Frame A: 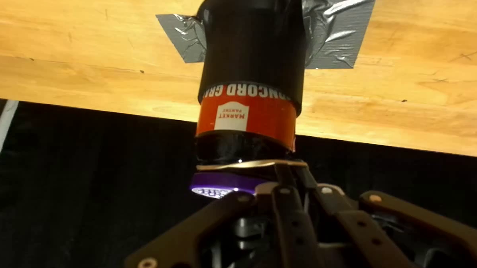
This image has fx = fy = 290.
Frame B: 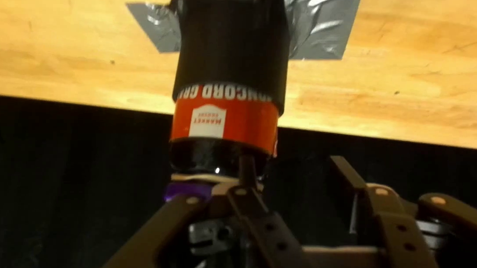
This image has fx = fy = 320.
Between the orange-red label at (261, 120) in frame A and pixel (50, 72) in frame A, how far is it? 0.325 m.
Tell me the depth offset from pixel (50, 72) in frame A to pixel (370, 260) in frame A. -0.294 m.
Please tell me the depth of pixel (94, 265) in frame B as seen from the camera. 0.672 m.
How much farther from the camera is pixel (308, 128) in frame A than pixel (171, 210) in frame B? 0.323 m.
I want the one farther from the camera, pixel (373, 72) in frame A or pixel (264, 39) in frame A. Pixel (373, 72) in frame A.
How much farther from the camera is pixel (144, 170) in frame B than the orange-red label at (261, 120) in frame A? 0.533 m.
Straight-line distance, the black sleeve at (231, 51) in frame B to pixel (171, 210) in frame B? 0.117 m.
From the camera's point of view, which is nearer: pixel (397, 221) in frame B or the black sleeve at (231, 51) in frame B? Pixel (397, 221) in frame B.
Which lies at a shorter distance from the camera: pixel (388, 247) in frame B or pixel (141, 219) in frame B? Pixel (388, 247) in frame B.
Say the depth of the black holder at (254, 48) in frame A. 0.198 m.
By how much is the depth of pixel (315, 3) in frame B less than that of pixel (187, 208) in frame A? 0.481 m.
